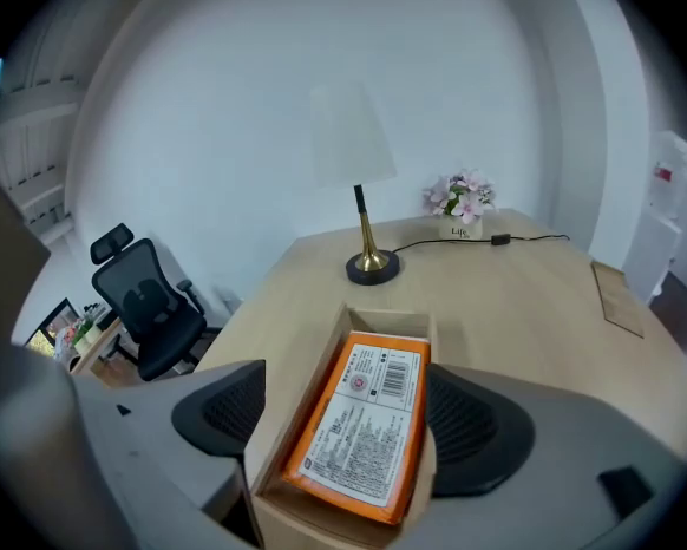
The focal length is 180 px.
**Can you tell how far the small open wooden container is from the camera? Answer in mm. A rough figure will do.**
Looking through the camera, the small open wooden container is about 226mm away.

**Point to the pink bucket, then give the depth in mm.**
I can't find the pink bucket in this picture.

**Find the orange tissue pack. Give the pixel, then the depth in mm.**
column 366, row 423, 112mm

